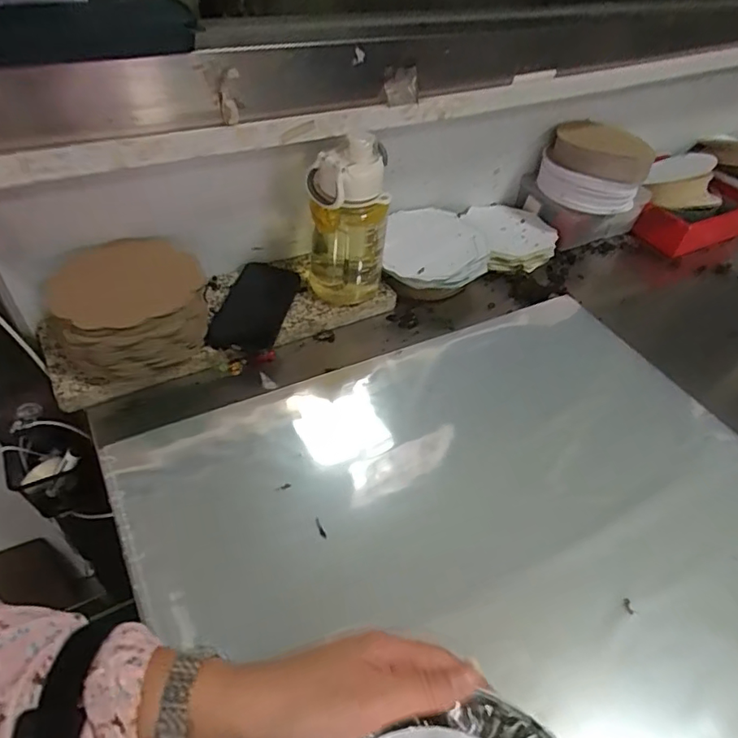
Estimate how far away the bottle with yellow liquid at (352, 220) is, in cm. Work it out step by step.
Endpoints: (348, 136), (347, 305)
True span ≈ 20.0 cm
Apparent span = sqrt((348 - 347)^2 + (305 - 136)^2) = 169 px
Focal length ≈ 530 px
Distance from the camera = focal length * true span / apparent span = 530 * 20.0 / 169 = 62.7 cm
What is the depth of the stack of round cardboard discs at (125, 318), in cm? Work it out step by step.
Endpoints: (44, 307), (207, 307)
True span ≈ 17.0 cm
Apparent span = 207 - 44 = 163 px
Distance from the camera = focal length * true span / apparent span = 530 * 17.0 / 163 = 55.3 cm
